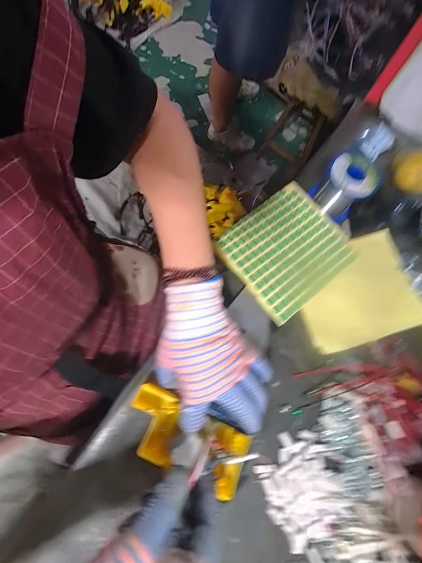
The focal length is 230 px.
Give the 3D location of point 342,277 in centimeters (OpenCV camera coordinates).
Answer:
(17.4, -0.6, 30.8)

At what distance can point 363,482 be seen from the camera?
0.25m

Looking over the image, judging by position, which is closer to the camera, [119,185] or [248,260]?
[248,260]

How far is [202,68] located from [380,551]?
2.21m

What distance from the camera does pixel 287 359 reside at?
0.28 meters

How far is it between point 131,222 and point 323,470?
46.45 inches

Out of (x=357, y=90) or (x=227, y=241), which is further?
(x=357, y=90)

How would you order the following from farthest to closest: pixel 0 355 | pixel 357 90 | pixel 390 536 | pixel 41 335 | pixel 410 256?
pixel 357 90, pixel 410 256, pixel 390 536, pixel 41 335, pixel 0 355

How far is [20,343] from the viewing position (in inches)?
8.13

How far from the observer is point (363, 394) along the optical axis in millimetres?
274

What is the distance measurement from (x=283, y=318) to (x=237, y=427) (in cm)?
12.9

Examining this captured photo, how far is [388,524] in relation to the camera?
24.4 centimetres

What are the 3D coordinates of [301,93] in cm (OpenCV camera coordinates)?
(34.9, -72.5, 90.0)

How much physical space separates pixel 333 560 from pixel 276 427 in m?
0.13

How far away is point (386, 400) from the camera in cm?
27.4

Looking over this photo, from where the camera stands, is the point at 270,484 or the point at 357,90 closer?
the point at 270,484

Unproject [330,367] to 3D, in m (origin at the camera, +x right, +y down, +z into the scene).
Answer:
(0.145, 0.104, 0.281)

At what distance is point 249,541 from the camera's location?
238 millimetres

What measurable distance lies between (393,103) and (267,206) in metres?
0.33

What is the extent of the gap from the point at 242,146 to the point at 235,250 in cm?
124.0

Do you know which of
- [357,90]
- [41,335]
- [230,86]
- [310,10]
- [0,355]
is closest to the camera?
[0,355]

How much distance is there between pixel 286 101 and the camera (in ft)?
4.61

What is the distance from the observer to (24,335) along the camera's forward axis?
0.21 metres
